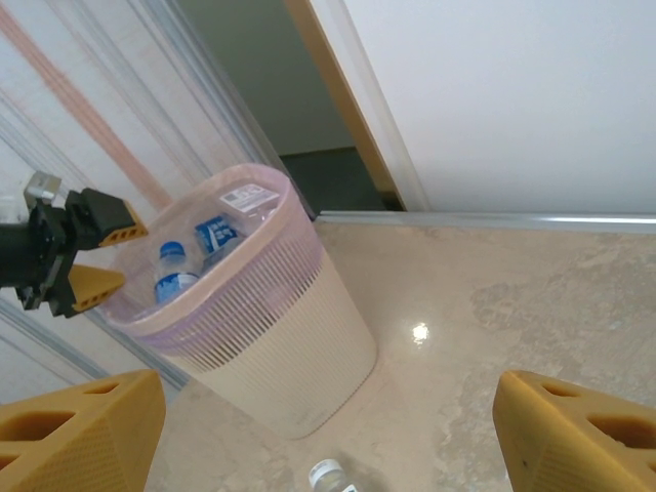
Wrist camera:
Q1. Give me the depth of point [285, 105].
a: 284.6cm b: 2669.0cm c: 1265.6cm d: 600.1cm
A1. a

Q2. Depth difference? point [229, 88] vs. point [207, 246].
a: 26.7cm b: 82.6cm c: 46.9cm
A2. a

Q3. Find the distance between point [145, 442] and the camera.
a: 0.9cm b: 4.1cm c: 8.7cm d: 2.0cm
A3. c

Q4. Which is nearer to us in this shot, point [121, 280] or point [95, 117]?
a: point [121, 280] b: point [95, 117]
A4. a

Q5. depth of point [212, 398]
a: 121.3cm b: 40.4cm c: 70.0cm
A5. c

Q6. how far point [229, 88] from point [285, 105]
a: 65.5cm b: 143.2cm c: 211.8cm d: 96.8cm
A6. c

